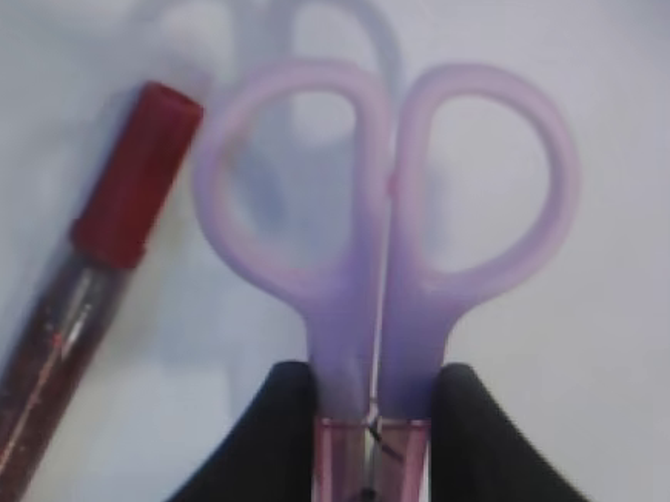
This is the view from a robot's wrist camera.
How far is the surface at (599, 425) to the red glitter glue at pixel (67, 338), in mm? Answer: My estimate is 120 mm.
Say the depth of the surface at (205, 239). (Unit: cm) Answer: About 15.0 cm from the camera.
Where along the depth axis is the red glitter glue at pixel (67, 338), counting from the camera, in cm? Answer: Maybe 14.4 cm.
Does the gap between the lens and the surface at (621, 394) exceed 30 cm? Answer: No.
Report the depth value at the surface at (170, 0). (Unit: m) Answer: Somewhere near 0.132 m.
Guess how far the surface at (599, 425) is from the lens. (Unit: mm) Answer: 180 mm from the camera.
